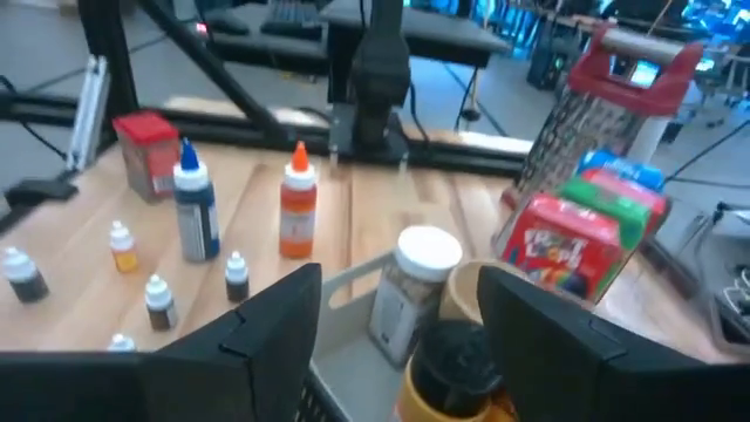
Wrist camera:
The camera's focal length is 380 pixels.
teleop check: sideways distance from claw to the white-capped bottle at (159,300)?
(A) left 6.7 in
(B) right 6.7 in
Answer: (A)
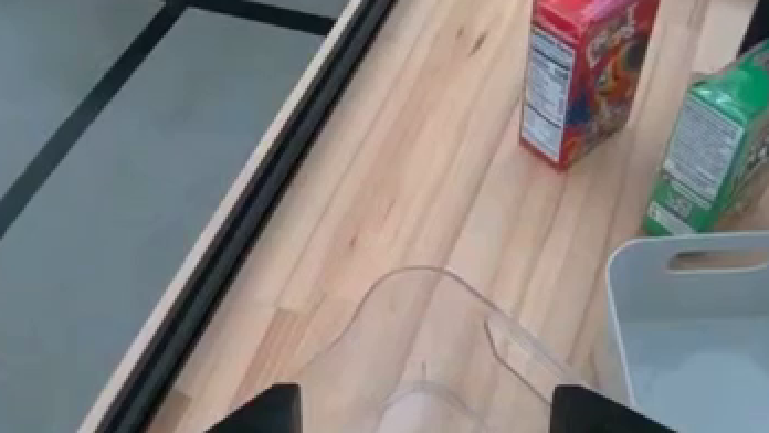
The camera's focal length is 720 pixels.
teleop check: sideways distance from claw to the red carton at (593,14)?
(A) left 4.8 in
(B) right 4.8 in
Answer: (B)
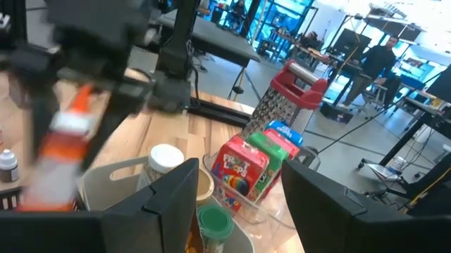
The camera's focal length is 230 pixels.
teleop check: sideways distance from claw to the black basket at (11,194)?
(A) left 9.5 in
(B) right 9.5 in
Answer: (A)
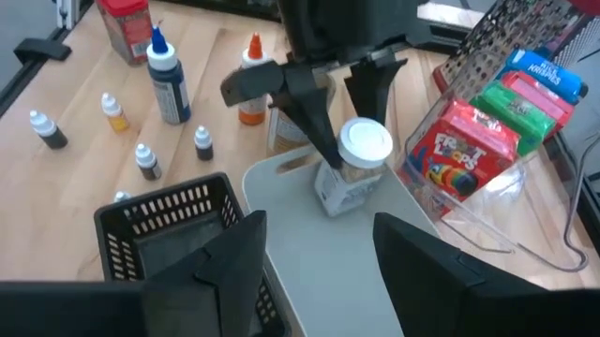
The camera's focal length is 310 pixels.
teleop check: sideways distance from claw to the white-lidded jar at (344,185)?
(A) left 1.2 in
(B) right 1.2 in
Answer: (B)
